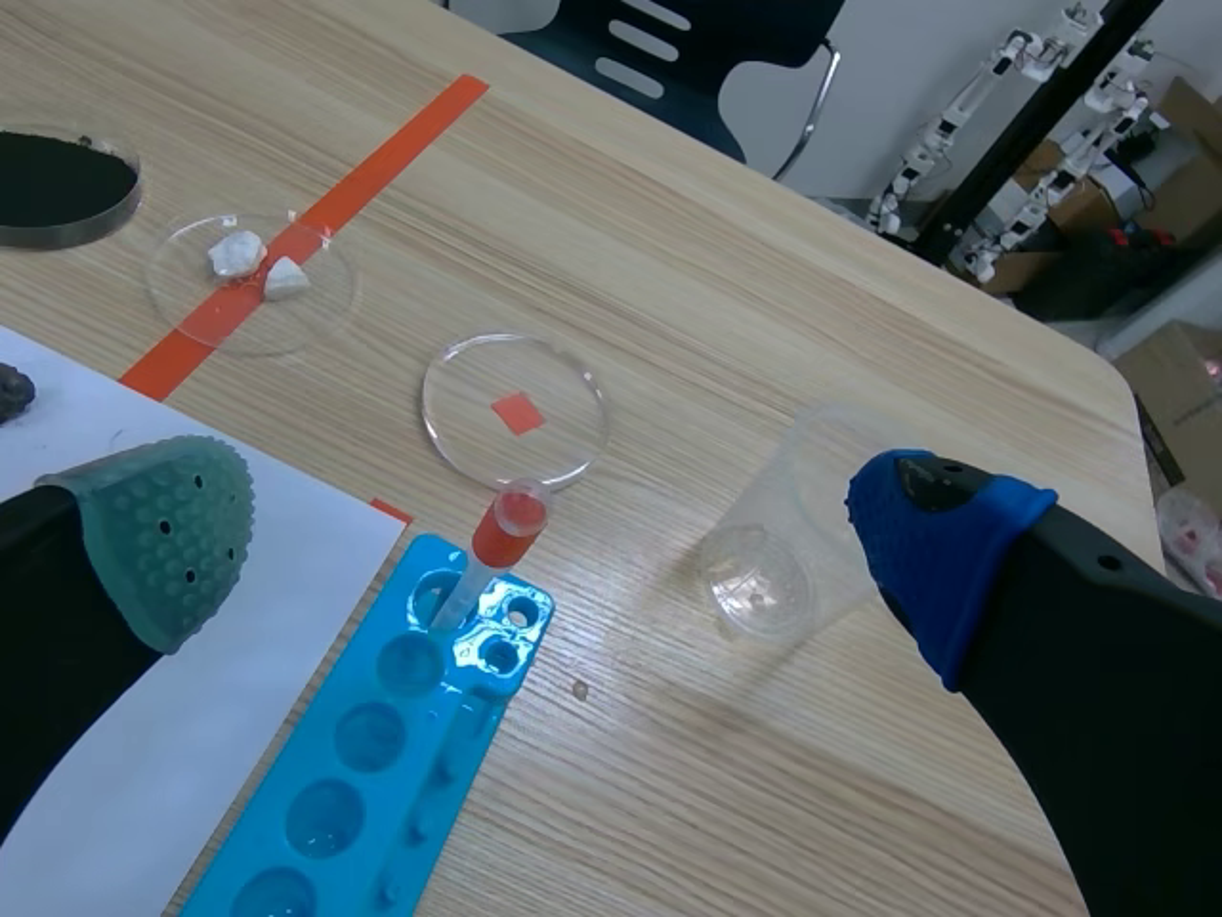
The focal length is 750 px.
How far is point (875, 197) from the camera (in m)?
1.720
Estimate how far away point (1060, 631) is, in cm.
7.7
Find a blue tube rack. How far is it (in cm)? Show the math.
Location: (380, 765)
Opposite edges: (301, 716), (457, 812)
Apparent size = sqrt((457 - 301)^2 + (812 - 716)^2) = 183 px
Physical size ≈ 5.2 cm
Distance = focal length * physical size / apparent size = 750 * 5.2 / 183 = 21.3 cm
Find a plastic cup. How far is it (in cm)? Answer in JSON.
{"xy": [776, 554], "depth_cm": 30.5}
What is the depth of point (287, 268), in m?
0.353
